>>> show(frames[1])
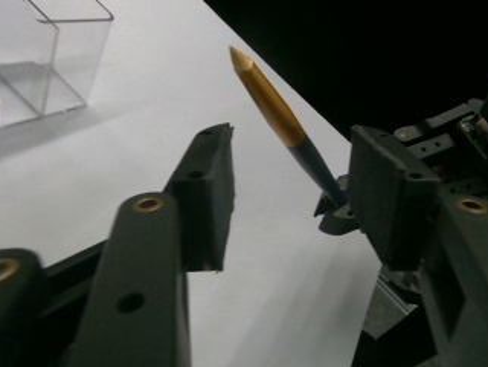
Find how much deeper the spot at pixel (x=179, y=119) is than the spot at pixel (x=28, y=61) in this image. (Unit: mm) 132 mm
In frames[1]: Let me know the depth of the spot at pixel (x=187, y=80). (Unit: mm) 400 mm
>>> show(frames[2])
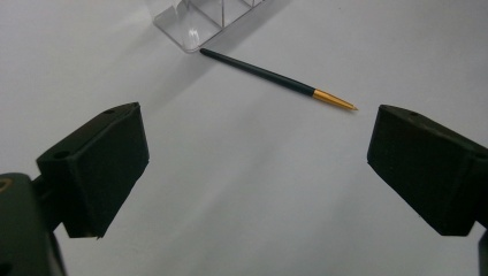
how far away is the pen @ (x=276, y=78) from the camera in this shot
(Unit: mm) 220 mm
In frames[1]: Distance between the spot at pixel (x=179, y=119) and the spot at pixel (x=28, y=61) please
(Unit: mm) 148 mm
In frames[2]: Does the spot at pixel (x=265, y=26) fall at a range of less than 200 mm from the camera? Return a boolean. False
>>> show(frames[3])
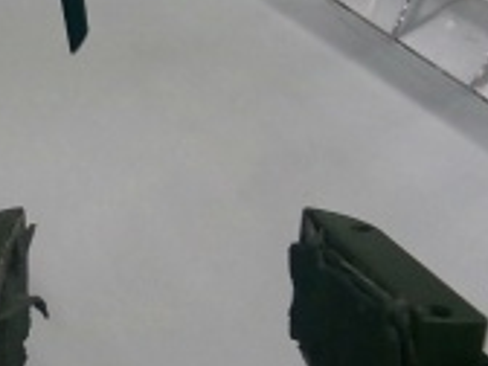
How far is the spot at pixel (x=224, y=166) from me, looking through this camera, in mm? 254 mm
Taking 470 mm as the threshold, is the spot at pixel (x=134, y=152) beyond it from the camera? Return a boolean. False
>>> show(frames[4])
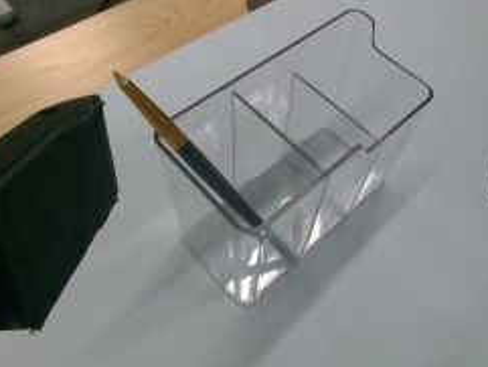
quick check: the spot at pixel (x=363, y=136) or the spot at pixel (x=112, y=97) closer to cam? The spot at pixel (x=363, y=136)
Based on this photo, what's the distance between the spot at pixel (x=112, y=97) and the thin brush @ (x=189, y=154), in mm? 163 mm
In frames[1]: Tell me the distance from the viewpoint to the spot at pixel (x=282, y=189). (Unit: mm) 367 mm
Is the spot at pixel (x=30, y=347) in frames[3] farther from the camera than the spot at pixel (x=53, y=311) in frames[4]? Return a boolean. False
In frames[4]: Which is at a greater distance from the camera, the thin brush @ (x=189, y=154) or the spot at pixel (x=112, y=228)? The spot at pixel (x=112, y=228)
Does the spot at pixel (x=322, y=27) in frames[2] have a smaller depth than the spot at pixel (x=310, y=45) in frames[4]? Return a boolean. False
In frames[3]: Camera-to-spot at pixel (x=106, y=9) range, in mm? 304 mm
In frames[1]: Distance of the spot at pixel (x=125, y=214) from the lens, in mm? 76 mm
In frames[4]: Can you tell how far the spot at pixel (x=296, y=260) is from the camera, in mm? 254 mm
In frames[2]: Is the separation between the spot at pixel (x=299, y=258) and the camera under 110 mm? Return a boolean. False
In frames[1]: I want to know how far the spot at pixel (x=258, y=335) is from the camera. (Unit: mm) 245 mm
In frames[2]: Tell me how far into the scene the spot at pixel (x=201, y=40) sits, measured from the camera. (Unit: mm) 234 mm
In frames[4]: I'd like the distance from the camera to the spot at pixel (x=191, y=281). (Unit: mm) 252 mm
